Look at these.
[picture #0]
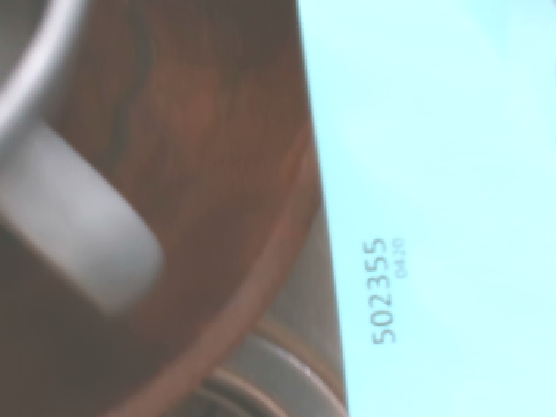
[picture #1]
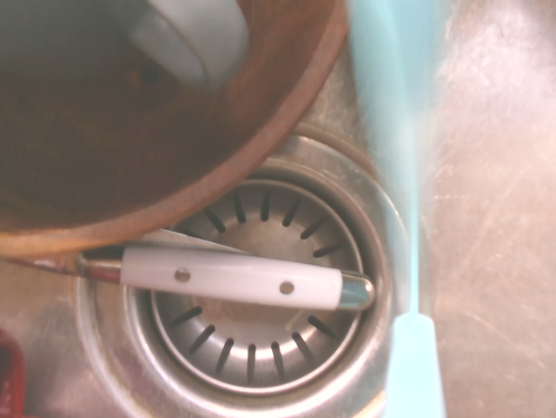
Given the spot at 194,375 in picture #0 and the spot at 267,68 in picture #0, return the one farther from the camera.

spot at 267,68 in picture #0

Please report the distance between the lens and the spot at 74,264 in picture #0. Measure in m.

0.114

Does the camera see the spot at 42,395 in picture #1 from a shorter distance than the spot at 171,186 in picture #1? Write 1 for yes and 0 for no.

0

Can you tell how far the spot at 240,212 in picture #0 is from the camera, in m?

0.165

